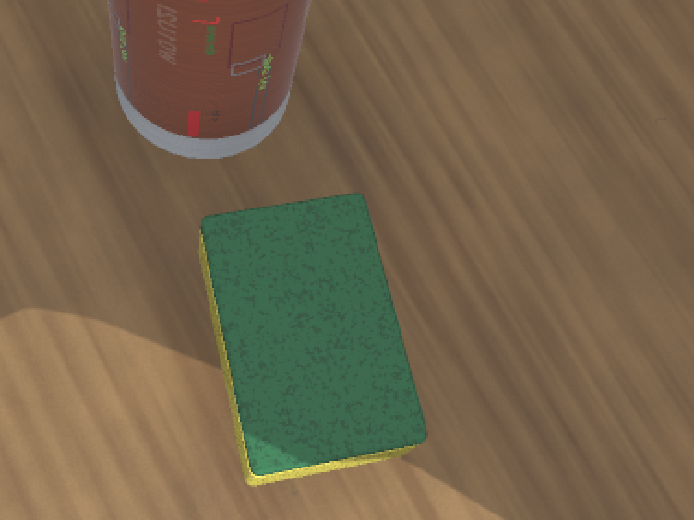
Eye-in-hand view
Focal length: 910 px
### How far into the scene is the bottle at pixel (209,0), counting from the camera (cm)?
About 25.7 centimetres.

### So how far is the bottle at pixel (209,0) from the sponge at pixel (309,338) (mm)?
About 107 millimetres.

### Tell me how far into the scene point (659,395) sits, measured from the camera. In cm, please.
About 33.9 centimetres.

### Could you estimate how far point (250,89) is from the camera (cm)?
About 30.6 centimetres.

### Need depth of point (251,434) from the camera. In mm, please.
About 277 millimetres.

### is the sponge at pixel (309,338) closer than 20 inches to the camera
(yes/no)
Yes.

